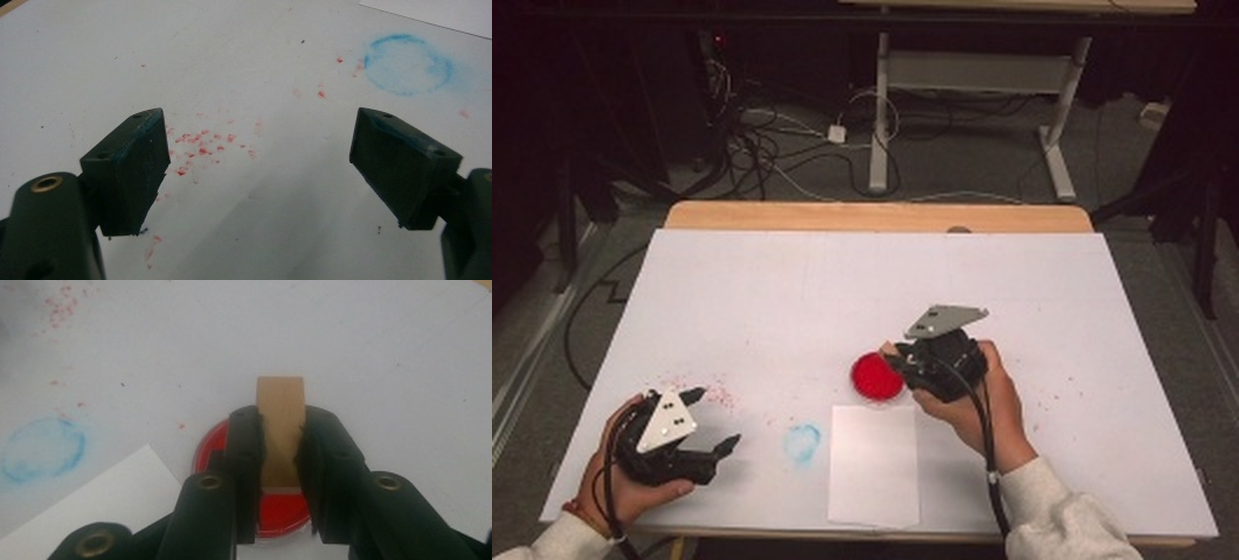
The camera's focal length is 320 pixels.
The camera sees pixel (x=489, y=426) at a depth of 21 cm.
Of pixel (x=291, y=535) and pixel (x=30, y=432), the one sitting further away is pixel (x=30, y=432).
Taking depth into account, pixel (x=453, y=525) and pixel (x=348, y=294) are 21 cm apart.
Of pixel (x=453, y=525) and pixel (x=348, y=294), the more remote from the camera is pixel (x=348, y=294).
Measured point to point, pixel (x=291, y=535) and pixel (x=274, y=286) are 22 cm apart.
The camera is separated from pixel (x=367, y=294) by 29 cm.
